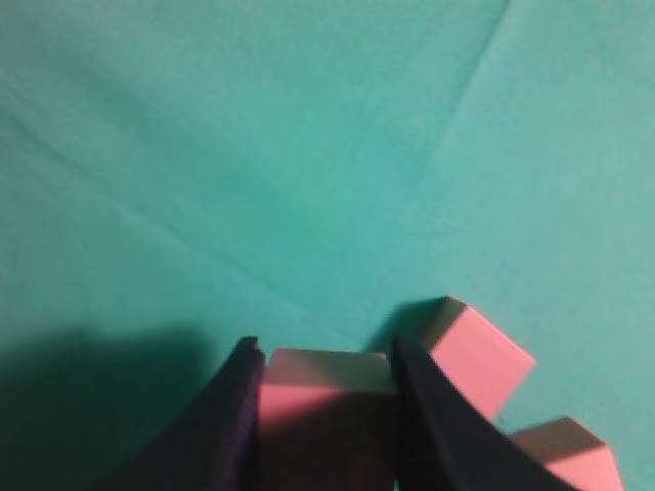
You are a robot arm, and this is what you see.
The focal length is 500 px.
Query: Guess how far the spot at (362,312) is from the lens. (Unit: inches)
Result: around 8.5 in
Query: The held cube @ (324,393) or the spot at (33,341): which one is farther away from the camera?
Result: the spot at (33,341)
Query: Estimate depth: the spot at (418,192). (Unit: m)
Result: around 0.221 m
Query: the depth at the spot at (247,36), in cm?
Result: around 22.8 cm
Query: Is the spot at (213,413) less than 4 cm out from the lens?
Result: no
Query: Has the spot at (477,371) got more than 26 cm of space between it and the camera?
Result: no
